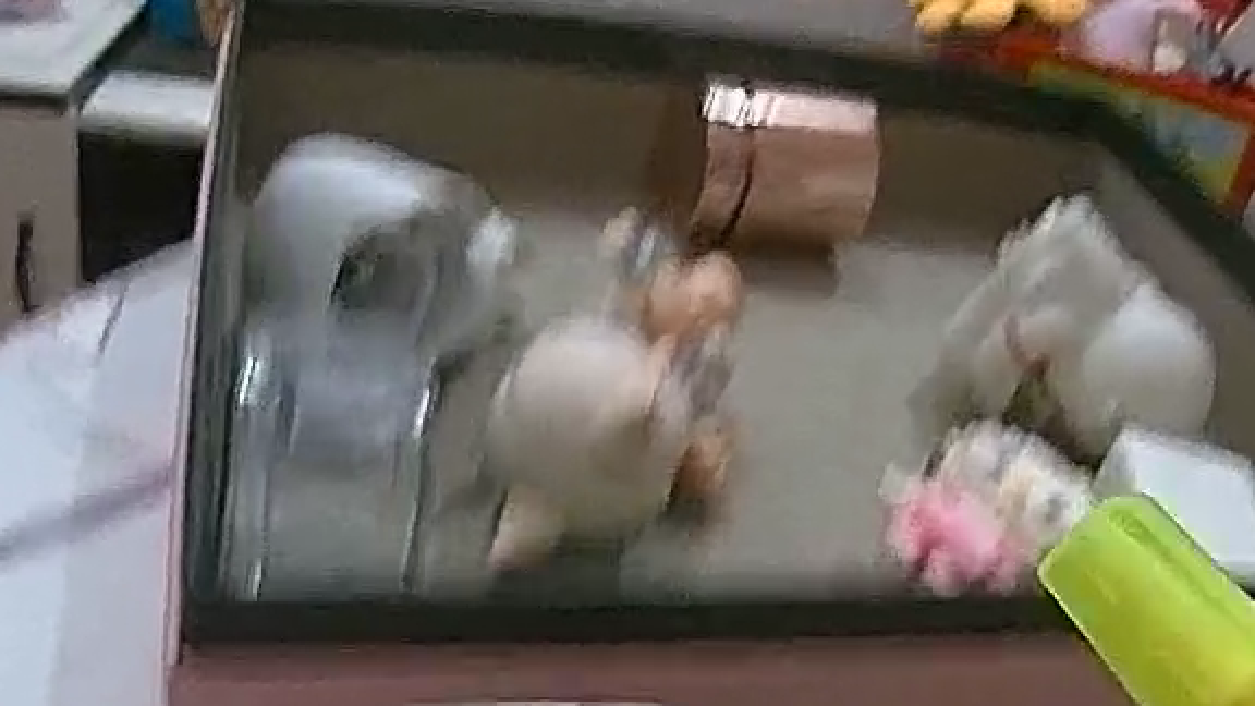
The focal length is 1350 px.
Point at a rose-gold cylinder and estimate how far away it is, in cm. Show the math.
Pixel: (748, 168)
Opposite edges: (769, 86), (769, 245)
Size in pixels = 245 - 86 = 159 px
True size ≈ 4.5 cm
Depth = focal length × true size / size in pixels = 1350 × 4.5 / 159 = 38.2 cm
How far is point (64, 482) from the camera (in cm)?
26.3
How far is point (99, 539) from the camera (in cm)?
25.3
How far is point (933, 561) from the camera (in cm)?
25.8
